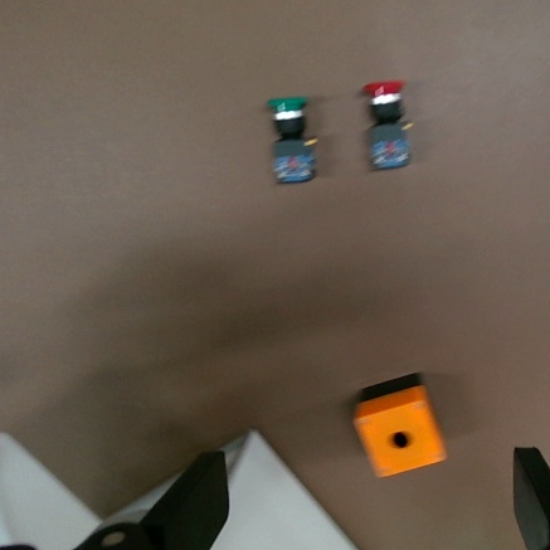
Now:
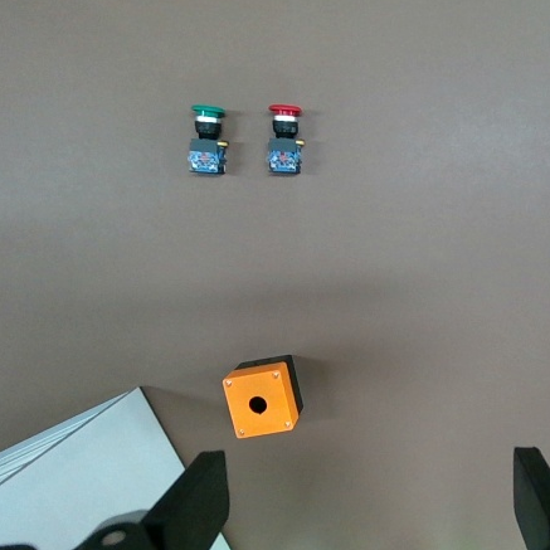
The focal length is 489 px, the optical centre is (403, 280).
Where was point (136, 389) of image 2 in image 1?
[254, 435]
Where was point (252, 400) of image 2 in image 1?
[393, 436]
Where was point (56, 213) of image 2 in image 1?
[126, 253]
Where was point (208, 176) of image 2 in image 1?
[298, 185]
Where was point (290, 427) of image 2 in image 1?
[438, 458]
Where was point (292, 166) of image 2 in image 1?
[401, 158]
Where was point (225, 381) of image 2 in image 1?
[360, 420]
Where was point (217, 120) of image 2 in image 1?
[299, 113]
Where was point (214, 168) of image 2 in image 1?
[305, 174]
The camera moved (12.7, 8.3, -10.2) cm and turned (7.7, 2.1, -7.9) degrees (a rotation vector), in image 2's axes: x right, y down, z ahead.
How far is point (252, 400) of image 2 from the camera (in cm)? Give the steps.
Match in image 1: (393, 436)
Lens distortion: small
With the camera's turn undone = (393, 436) rotated by (-7.7, -2.1, 7.9) degrees = (347, 508)
Disparity in y = 508 - 400 = 108 px
Pixels from centre = 508 - 280 = 228 px
Depth = (focal length * move down - pixels from centre * move ahead) / disparity = (489 * 8.3 - 228 * (-10.2)) / 108 = (4058.7 - (-2325.6)) / 108 = 6384.3 / 108 = 59.1 cm
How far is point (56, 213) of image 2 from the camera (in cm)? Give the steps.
Match in image 1: (126, 253)
Lens distortion: small
With the camera's turn undone = (126, 253) rotated by (-7.7, -2.1, 7.9) degrees = (105, 279)
Disparity in y = 279 - 213 = 66 px
Pixels from centre = 279 - 280 = -1 px
Depth = (focal length * move down - pixels from centre * move ahead) / disparity = (489 * 8.3 - (-1) * (-10.2)) / 66 = (4058.7 - 10.2) / 66 = 4048.5 / 66 = 61.3 cm
